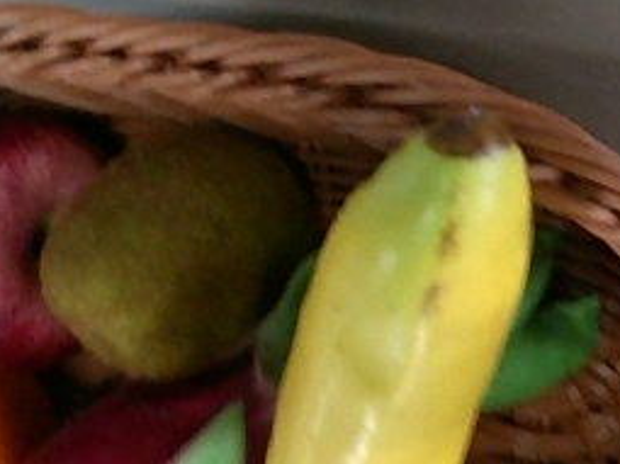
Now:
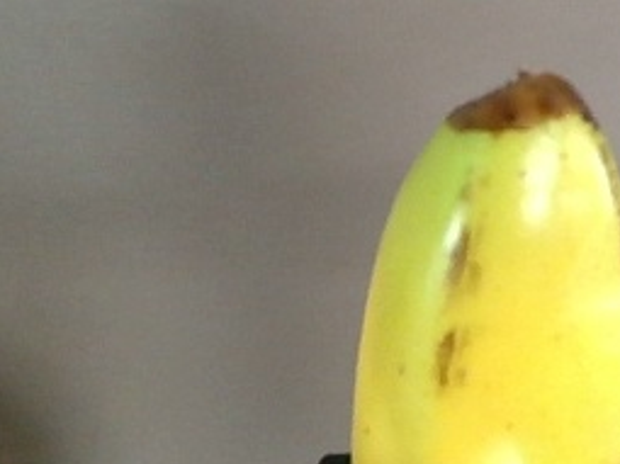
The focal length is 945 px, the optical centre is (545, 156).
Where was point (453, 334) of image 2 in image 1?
moved
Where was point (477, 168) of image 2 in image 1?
moved
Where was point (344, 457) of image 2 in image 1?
on the gripper
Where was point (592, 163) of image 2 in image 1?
moved
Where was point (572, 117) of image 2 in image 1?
moved
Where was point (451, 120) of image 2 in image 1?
moved
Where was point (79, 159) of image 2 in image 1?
out of view
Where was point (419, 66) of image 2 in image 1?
out of view
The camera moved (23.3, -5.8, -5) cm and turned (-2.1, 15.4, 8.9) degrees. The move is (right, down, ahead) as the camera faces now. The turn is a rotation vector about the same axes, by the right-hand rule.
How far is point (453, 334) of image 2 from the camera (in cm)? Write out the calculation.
Same point in image 1: it moved, so can't triangulate
Depth by eye ≈ 10.8 cm
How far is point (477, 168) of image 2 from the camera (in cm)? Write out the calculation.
Same point in image 1: it moved, so can't triangulate
Depth by eye ≈ 10.7 cm
